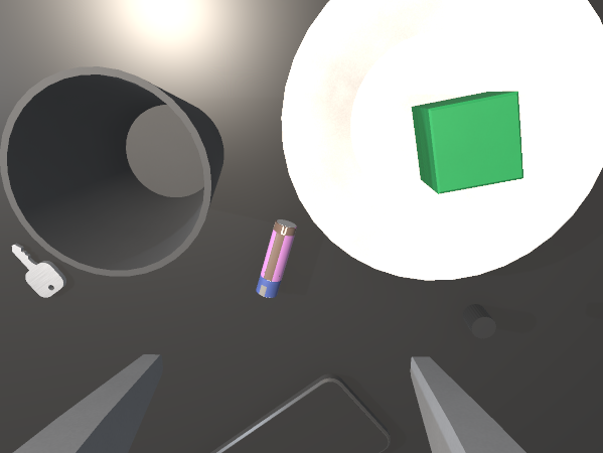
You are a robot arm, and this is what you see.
### What is the distance between the cup at (110, 170) and the cube at (469, 141), measured point to point? In mm, please. Roughly is fine. Write numbers in words.
One hundred ninety-nine millimetres

### What's the depth of the phone at (308, 432) in this frame? In mm, please. Roughly is fine. Write numbers in words.
Three hundred twenty-six millimetres

### How far apart are point (399, 382) and the phone at (308, 432) in real space, point to point? In mm, please. Roughly is fine. Write numbers in words.
Seventy-six millimetres

